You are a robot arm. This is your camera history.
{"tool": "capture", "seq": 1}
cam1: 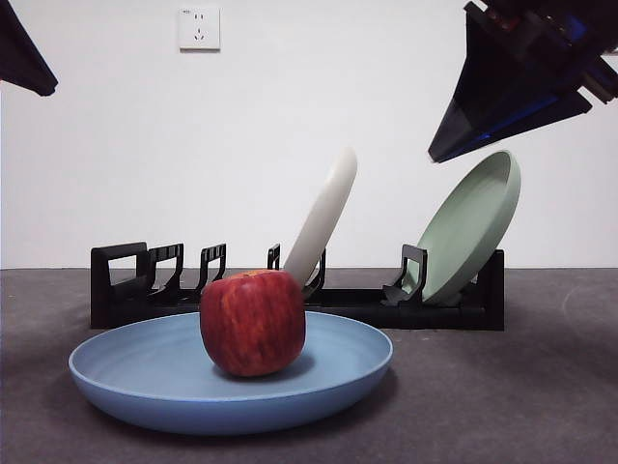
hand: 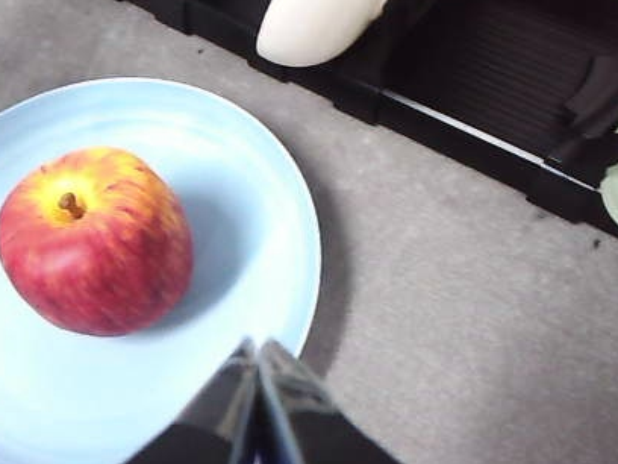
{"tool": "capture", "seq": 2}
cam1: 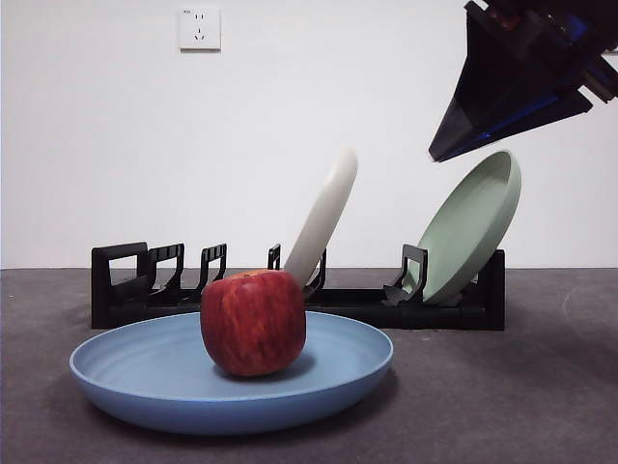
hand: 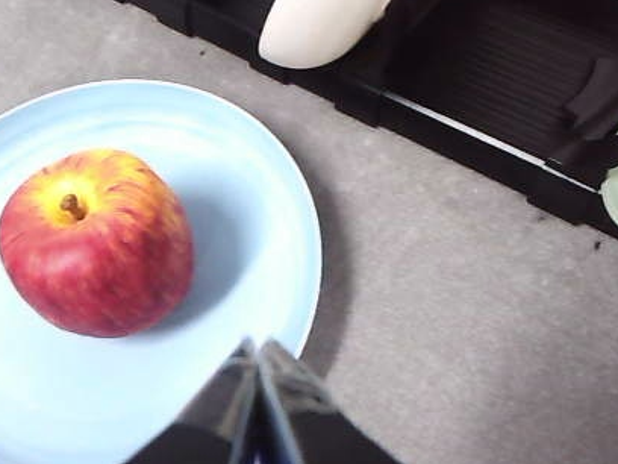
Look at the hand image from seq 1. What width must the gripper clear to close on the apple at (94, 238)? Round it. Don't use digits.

seven centimetres

